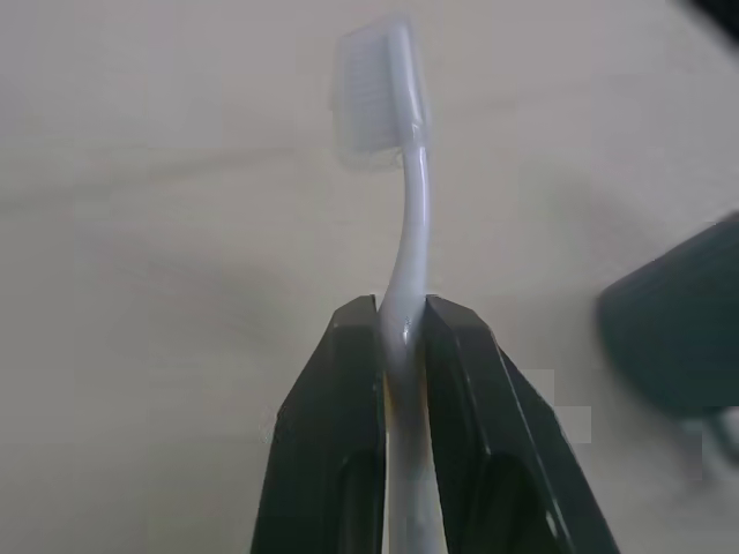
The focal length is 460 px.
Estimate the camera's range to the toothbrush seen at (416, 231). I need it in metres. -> 0.102 metres.
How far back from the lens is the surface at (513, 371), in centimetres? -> 6.7 centimetres.
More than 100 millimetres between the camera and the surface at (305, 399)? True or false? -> False.
